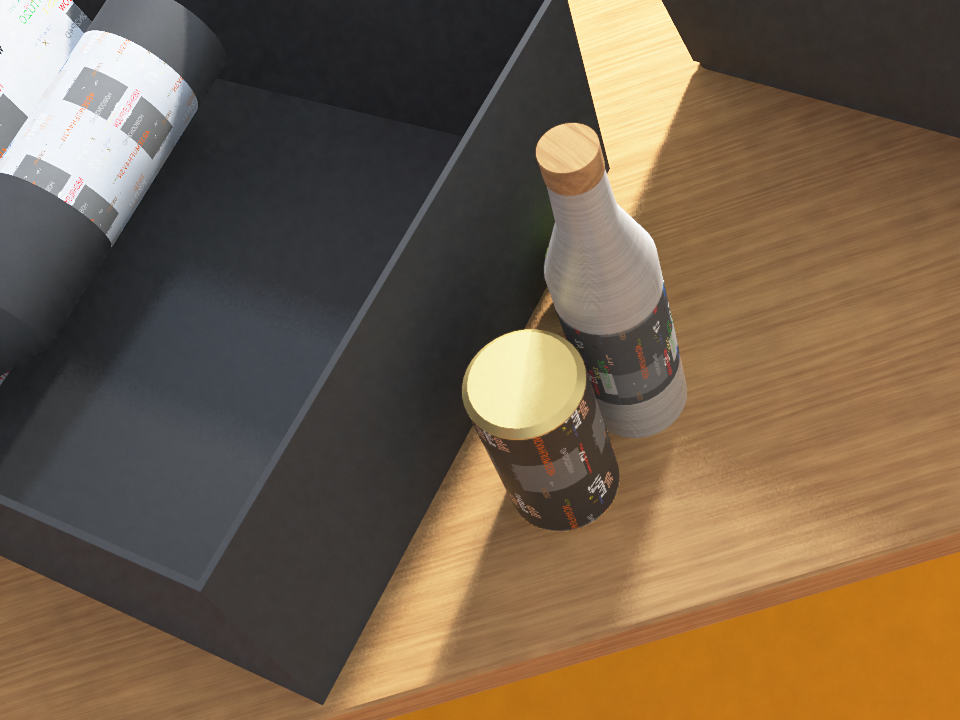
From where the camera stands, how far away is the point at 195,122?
1.035 meters

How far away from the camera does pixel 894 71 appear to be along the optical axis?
0.812m

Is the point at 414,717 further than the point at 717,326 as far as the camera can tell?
Yes

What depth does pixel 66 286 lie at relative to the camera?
856mm

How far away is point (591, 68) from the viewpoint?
3.184 ft

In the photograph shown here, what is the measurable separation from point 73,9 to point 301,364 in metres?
0.299

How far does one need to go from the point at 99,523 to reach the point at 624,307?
38.2cm

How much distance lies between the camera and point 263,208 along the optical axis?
97.1 cm

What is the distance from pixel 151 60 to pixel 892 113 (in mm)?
480

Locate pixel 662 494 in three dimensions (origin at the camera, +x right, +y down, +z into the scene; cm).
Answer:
(10.5, 7.8, 78.3)

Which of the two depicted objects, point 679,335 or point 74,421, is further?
point 74,421

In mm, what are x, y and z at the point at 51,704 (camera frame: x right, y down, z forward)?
(-255, 205, 806)

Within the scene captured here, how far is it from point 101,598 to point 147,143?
0.959 feet

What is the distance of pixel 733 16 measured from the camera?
840 millimetres

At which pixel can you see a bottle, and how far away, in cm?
(609,289), 68.4 cm

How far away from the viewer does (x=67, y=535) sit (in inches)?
26.24

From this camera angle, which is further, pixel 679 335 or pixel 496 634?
pixel 679 335

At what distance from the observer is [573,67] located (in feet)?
2.700
